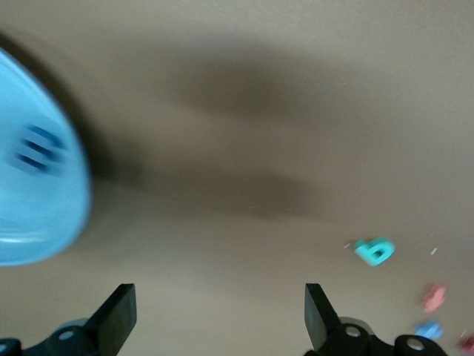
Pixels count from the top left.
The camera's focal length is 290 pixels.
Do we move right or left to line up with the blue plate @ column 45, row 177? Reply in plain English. To reach the blue plate @ column 45, row 177, the hand has to go left.
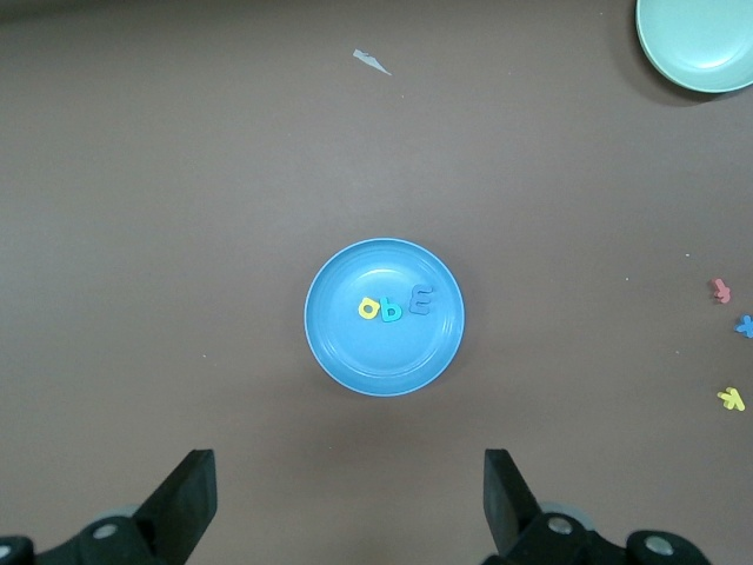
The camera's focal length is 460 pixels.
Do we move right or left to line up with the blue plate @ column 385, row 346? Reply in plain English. To reach the blue plate @ column 385, row 346, the hand has to go right.
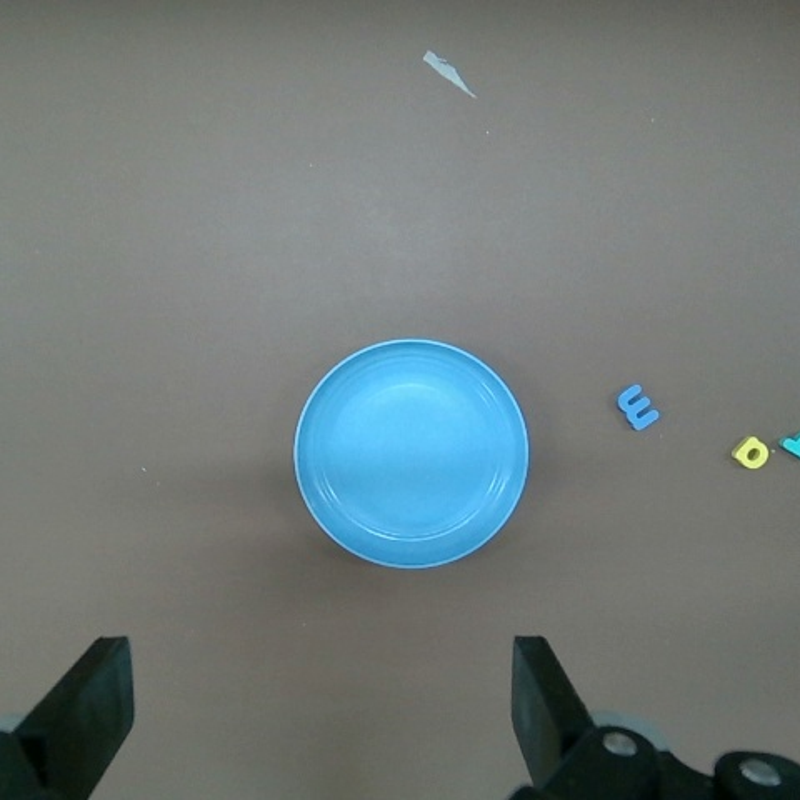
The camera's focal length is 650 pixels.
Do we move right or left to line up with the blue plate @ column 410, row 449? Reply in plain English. To reach the blue plate @ column 410, row 449, the hand has to go right.
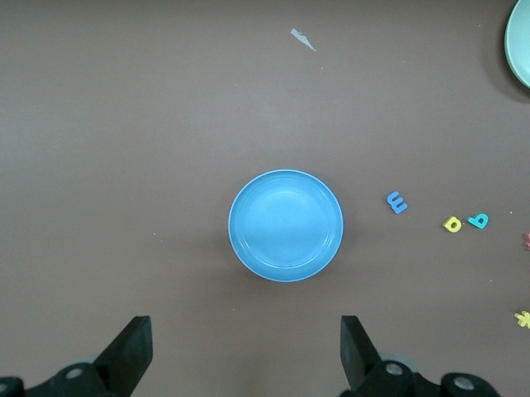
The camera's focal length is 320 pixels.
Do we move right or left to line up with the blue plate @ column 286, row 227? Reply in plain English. To reach the blue plate @ column 286, row 227, the hand has to go right.
